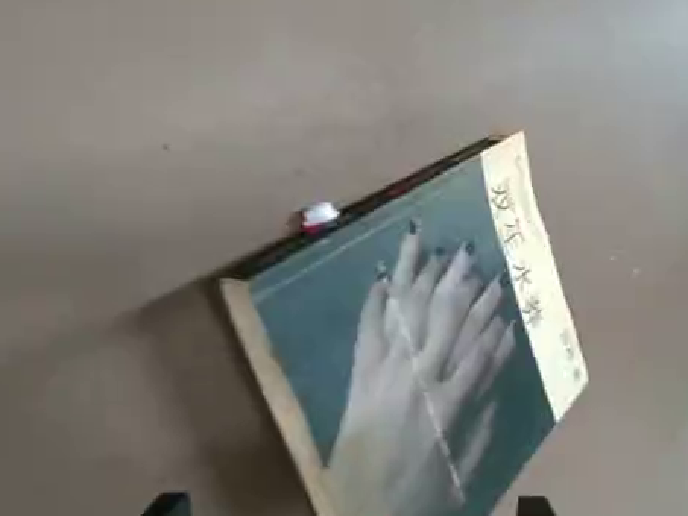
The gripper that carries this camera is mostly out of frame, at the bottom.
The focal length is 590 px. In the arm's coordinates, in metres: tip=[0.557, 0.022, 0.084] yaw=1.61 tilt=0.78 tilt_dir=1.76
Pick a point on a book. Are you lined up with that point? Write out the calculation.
Book: at (407, 337)
Where the gripper would land if it went straight down: (207, 449)
Gap right in the picture ≈ 0.077 m
Gap up in the picture ≈ 0.040 m
Picture right, in the arm's axes = (cos(yaw), sin(yaw)) = (cos(1.61), sin(1.61)) = (-0.039, 0.999)
Picture up, in the arm's axes = (-sin(yaw), cos(yaw)) = (-0.999, -0.039)
Move = gap right × picture right + gap up × picture up = 0.077 × (-0.039, 0.999) + 0.040 × (-0.999, -0.039) = (-0.043, 0.075) m
Goal = tip + move = (0.557, 0.022) + (-0.043, 0.075) = (0.514, 0.097) m
Length of the move = √((-0.043)² + 0.075²) = 0.086 m
Lined up (within 0.02 m)? 0.086 ≥ 0.02, so no
